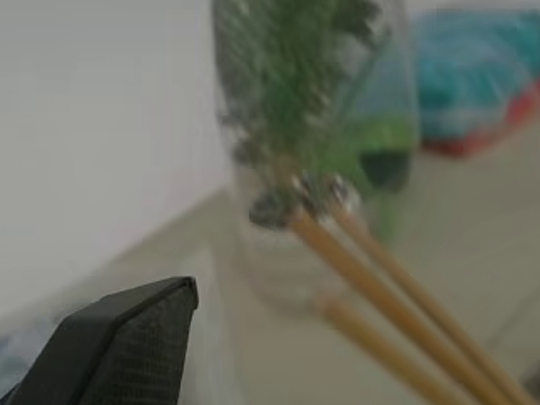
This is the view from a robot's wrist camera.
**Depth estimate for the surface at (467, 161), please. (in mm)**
around 677 mm

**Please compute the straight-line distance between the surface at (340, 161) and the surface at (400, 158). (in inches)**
around 2.6 in

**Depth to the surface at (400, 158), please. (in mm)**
around 589 mm

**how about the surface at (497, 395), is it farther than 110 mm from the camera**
yes

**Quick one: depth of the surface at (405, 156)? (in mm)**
around 591 mm

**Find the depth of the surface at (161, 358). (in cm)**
around 8.7 cm

